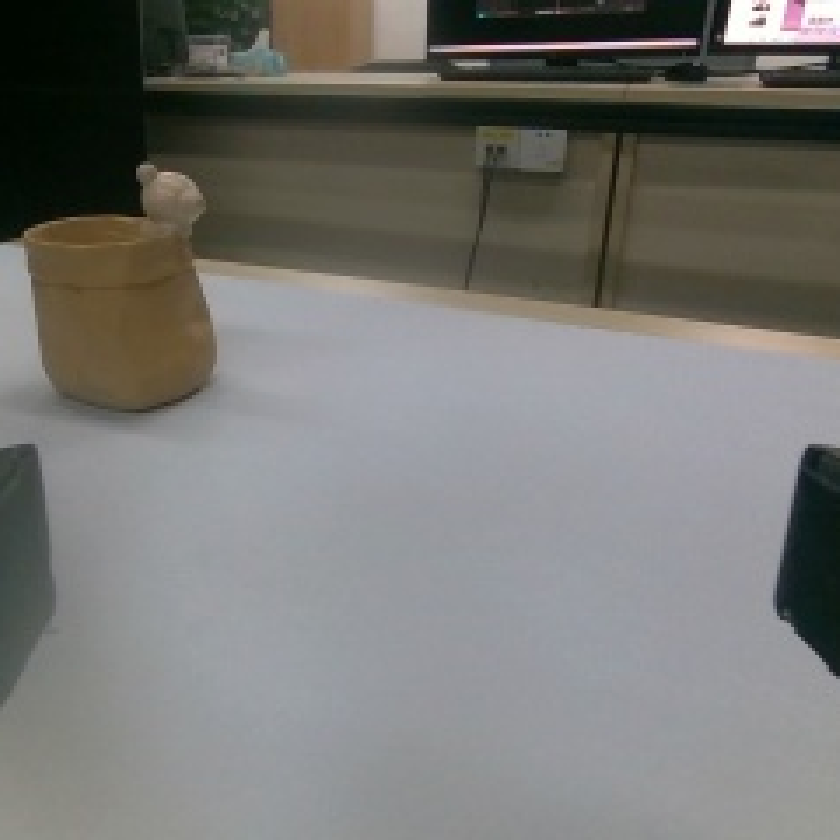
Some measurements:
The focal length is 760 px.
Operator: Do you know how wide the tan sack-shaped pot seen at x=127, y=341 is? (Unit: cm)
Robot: 7.5 centimetres
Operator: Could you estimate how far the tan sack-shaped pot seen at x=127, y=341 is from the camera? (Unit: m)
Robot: 0.339 metres
